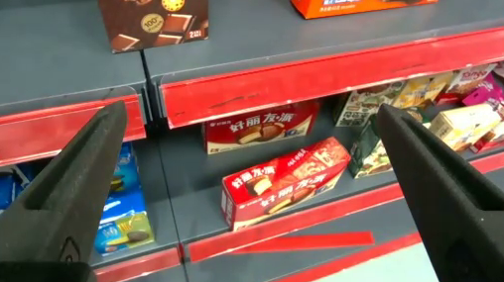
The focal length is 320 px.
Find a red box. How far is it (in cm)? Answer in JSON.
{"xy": [266, 188], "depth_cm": 54.4}
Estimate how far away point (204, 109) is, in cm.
27.3
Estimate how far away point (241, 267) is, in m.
0.636
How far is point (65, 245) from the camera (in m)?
0.075
